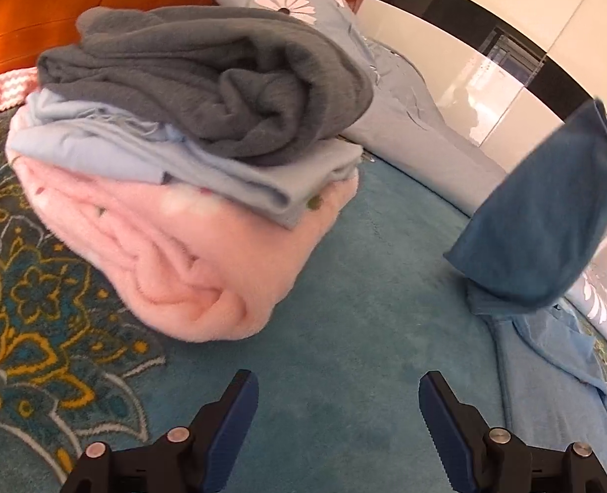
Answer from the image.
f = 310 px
| the spot at 321,257 camera range (cm) | 24.8 |
| the blue towel at 543,222 to the teal bedspread at 355,302 dist (cm) | 17.8 |
| the teal bedspread at 355,302 distance from viewpoint (cm) | 22.2 |
| farther target (the spot at 115,282, the spot at 293,325) | spot at 293,325 |
| the blue towel at 543,222/the spot at 220,201 farther from lens | blue towel at 543,222 |
